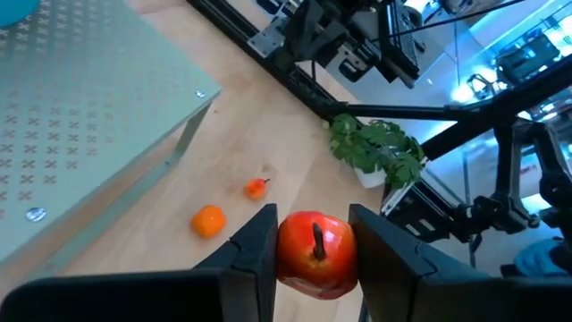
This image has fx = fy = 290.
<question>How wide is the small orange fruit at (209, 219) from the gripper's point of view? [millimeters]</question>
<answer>Maybe 43 mm.</answer>
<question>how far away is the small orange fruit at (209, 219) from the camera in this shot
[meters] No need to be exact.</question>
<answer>Estimated at 0.37 m.</answer>
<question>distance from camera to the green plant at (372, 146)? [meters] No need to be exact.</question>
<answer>Maybe 0.58 m.</answer>
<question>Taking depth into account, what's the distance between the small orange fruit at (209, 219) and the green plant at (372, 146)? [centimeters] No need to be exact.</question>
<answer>I get 36 cm.</answer>
